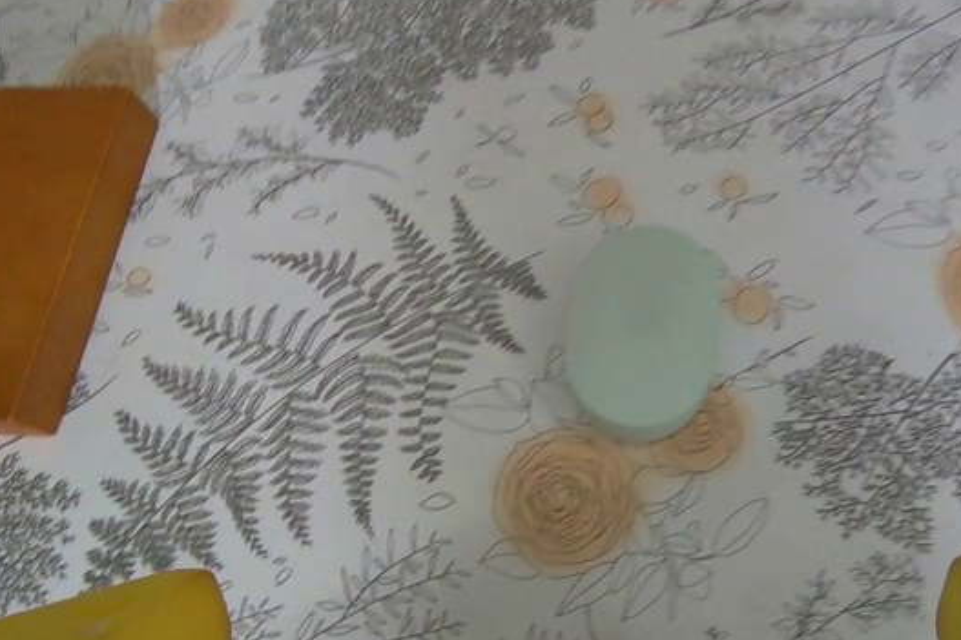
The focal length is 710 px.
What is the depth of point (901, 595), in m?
0.184
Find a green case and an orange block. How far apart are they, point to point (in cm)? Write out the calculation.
Green case: pixel (644, 330), depth: about 18.9 cm
Orange block: pixel (42, 250), depth: about 22.7 cm
Offset in the image plane: about 19.2 cm
Depth offset = 22.7 - 18.9 = 3.8 cm
Straight-line distance = sqrt(offset in the image plane^2 + depth offset^2) = sqrt(19.2^2 + 3.8^2) = 19.6 cm
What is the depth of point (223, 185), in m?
0.247
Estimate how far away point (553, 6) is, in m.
0.269
